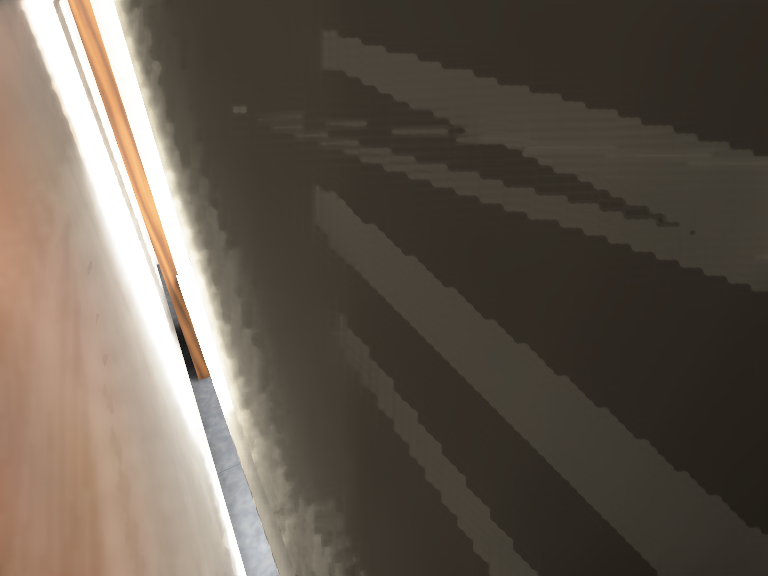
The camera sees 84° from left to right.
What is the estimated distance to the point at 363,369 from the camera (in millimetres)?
175

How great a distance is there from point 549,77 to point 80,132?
126.5cm

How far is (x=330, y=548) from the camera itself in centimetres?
41.3

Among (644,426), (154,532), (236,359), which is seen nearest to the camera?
(644,426)

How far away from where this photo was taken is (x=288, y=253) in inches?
8.95

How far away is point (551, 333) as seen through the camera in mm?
78

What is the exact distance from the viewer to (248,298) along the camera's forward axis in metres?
0.41

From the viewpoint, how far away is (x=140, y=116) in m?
1.97

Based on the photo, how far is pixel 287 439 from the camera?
1.508ft

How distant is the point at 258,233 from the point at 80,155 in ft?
2.73

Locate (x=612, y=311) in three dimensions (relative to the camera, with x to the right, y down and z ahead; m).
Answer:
(0.035, 0.004, 0.066)

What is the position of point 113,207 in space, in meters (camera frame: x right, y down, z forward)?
(-0.797, -0.237, 1.252)

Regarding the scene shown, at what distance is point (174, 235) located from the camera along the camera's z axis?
2328 millimetres

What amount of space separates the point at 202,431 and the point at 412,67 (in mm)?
2365

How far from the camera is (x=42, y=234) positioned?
388 millimetres

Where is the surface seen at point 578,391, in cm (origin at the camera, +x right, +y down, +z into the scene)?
(3.5, 1.9, 7.6)

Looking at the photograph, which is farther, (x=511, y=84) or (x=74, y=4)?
(x=74, y=4)

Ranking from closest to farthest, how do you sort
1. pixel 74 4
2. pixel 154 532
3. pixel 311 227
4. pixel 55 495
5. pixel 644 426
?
pixel 644 426 < pixel 311 227 < pixel 55 495 < pixel 154 532 < pixel 74 4

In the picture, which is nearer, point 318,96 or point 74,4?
point 318,96

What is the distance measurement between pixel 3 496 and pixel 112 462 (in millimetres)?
206

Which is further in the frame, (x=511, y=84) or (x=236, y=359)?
(x=236, y=359)

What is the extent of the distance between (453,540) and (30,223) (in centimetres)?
41.5

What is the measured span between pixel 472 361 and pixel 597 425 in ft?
0.11
